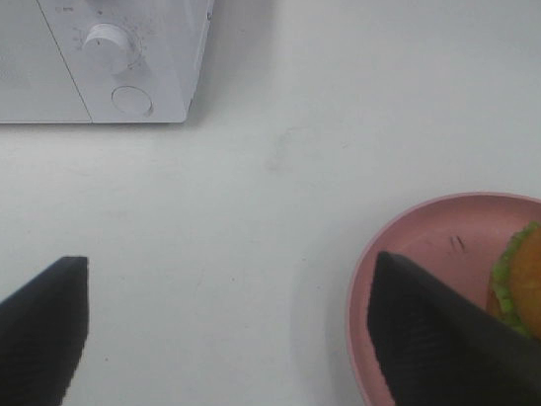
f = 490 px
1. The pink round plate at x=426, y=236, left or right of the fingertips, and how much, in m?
Close to 0.149 m right.
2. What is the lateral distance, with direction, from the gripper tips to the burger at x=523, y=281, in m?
I'd say 0.160 m right.
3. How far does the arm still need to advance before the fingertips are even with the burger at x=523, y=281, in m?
Still 0.121 m.
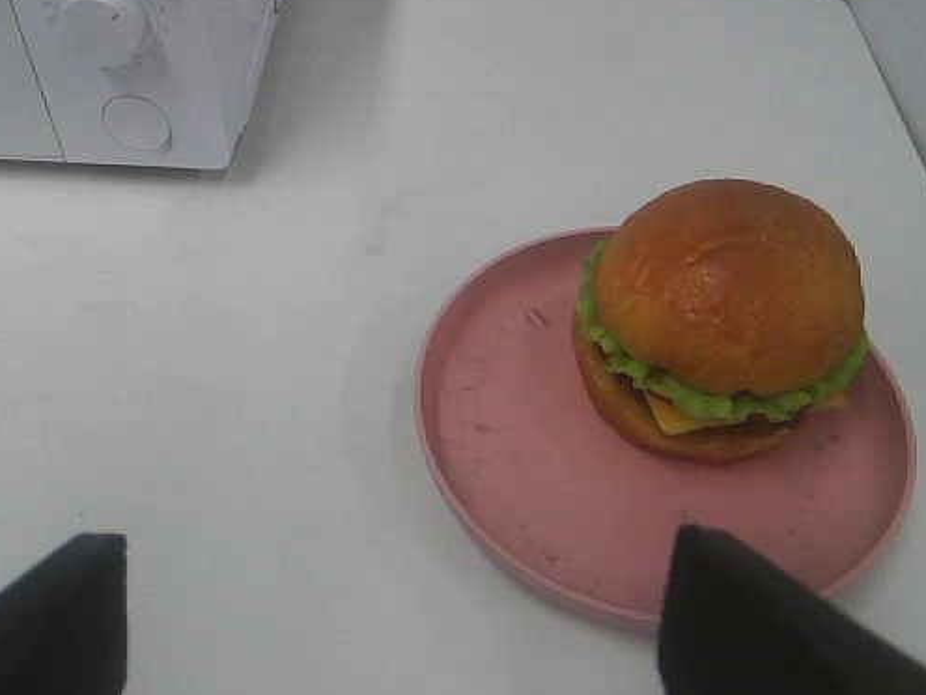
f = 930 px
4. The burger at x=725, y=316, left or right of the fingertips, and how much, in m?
Close to 0.131 m right.
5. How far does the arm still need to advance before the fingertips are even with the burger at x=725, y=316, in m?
Still 0.235 m.
